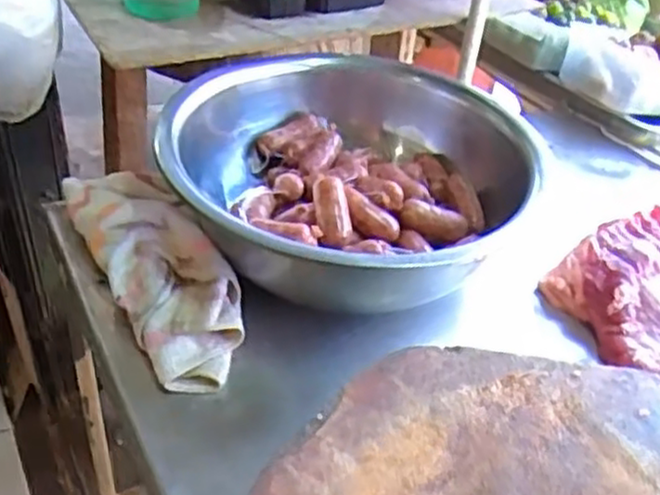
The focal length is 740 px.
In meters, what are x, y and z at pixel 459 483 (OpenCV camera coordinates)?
(0.081, 0.147, 0.459)

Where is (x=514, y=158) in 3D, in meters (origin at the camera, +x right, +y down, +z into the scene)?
(0.187, -0.090, 0.751)

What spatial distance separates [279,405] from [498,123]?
1.118 feet

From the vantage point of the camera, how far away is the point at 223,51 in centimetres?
80.9

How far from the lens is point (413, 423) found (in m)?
0.49

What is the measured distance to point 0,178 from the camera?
103.7 centimetres

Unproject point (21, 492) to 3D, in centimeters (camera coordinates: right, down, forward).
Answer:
(-49.8, 39.6, 120.6)

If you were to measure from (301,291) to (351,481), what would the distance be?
0.797ft

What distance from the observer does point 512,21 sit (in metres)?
1.10

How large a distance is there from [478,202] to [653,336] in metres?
0.22

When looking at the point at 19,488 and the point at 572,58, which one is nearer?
the point at 572,58

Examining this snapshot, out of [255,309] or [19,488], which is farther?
[19,488]

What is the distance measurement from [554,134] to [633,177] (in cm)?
16.7

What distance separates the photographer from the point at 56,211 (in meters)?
0.78

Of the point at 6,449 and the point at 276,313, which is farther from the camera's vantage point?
the point at 6,449

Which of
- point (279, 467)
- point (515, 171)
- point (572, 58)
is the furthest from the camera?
point (572, 58)

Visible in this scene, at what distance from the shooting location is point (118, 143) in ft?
3.53

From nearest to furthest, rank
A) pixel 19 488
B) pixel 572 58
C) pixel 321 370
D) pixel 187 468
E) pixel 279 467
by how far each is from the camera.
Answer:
pixel 279 467 < pixel 187 468 < pixel 321 370 < pixel 572 58 < pixel 19 488

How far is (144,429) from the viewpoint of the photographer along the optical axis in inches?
22.46

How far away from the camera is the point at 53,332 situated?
4.223 ft

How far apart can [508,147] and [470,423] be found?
340 mm

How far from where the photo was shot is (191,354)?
0.62 meters

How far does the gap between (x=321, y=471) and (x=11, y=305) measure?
96.6 centimetres
